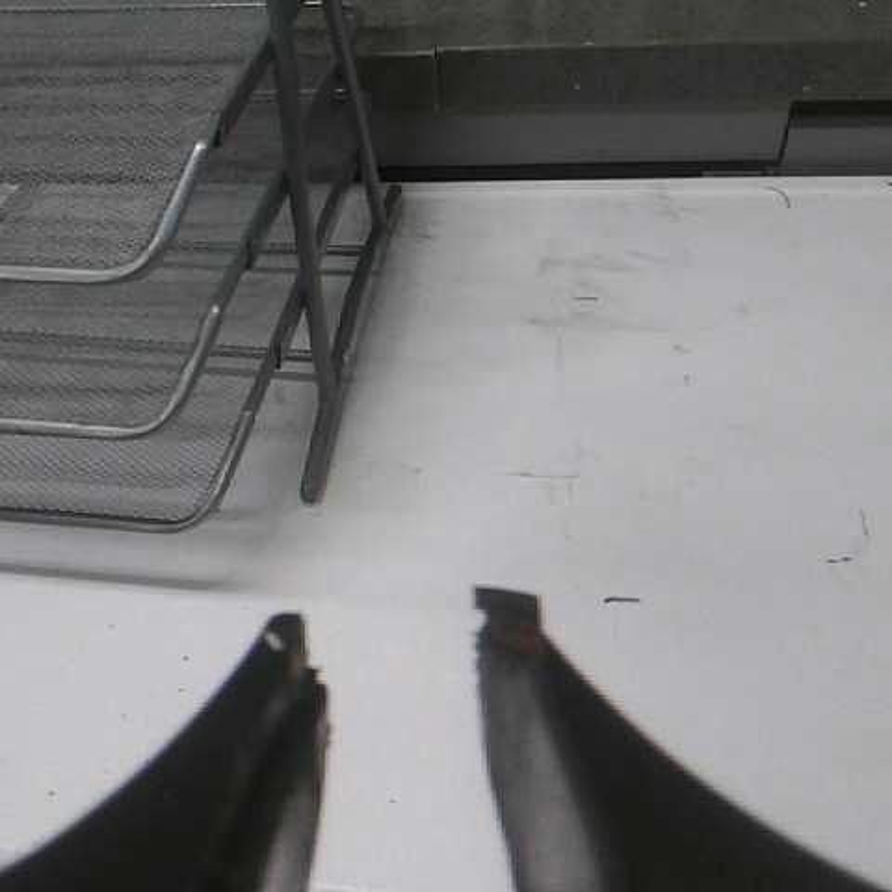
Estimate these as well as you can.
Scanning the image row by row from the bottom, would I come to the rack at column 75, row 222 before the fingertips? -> Nope
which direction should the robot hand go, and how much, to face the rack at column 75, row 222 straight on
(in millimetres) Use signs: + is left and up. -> 124, 19
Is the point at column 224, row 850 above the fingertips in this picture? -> Nope
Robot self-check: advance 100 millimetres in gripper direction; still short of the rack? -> Yep
